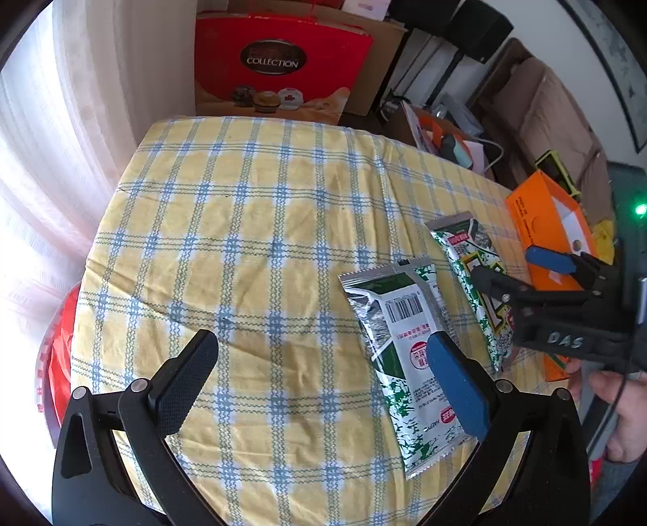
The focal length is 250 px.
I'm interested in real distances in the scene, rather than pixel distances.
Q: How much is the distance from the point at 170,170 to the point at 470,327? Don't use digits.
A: twenty-seven centimetres
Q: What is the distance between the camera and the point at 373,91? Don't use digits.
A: forty-eight centimetres
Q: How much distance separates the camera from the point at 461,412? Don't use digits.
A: seven centimetres
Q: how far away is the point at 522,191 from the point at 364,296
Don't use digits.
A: twenty-seven centimetres
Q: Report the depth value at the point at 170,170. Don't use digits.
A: sixteen centimetres
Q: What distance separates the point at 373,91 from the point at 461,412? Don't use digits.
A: sixty-two centimetres
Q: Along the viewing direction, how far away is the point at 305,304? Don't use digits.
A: fourteen centimetres
